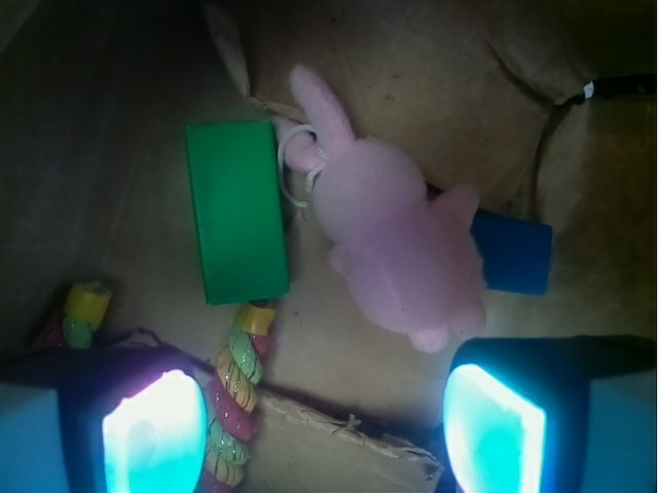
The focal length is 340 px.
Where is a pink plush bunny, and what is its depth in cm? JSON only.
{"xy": [396, 241], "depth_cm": 10.5}
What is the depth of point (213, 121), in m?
0.126
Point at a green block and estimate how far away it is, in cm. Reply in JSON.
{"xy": [238, 210], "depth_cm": 11.7}
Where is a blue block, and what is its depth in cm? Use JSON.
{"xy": [515, 253], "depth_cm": 13.4}
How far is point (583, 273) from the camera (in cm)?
13.3
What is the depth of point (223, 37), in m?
0.120
